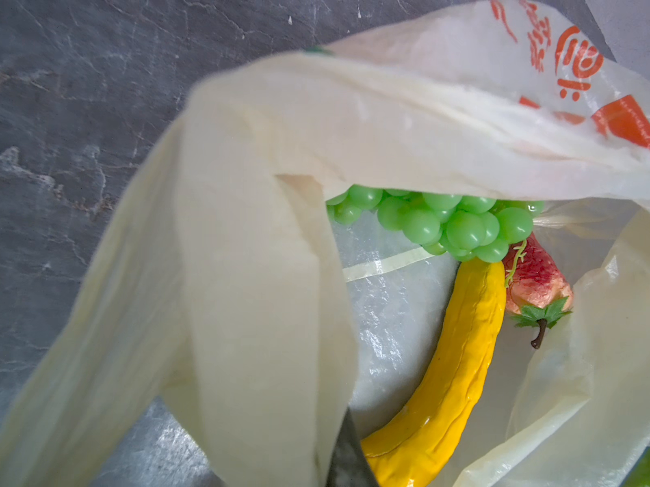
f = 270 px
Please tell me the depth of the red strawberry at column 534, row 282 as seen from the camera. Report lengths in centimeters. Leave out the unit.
18.5
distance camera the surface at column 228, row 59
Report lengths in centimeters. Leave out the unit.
14.0
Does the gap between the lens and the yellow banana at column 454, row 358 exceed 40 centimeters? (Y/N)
N.
